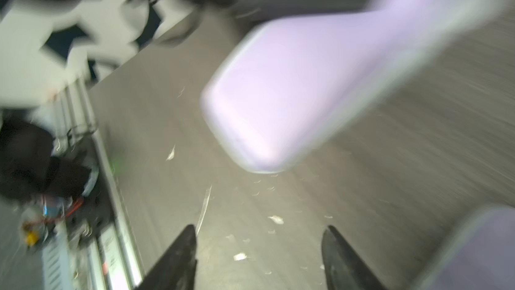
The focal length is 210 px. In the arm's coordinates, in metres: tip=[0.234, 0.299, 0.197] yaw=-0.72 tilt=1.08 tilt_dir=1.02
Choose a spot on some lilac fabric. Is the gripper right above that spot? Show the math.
Lilac fabric: pixel (512, 262)
Where the gripper would land: (316, 253)
Error right in the picture ≈ 0.177 m
Error up in the picture ≈ -0.007 m
Picture right, in the arm's axes = (cos(yaw), sin(yaw)) = (cos(-0.72), sin(-0.72)) = (0.752, -0.659)
Picture up, in the arm's axes = (-sin(yaw), cos(yaw)) = (0.659, 0.752)
Move = error right · picture right + error up · picture up = 0.177 · (0.752, -0.659) + (-0.007) · (0.659, 0.752) = (0.128, -0.122) m
New position = tip + move = (0.234, 0.299) + (0.128, -0.122) = (0.362, 0.177) m
Distance to move = √(0.128² + (-0.122)²) = 0.177 m
Lined up (within 0.02 m)? 0.177 ≥ 0.02, so no
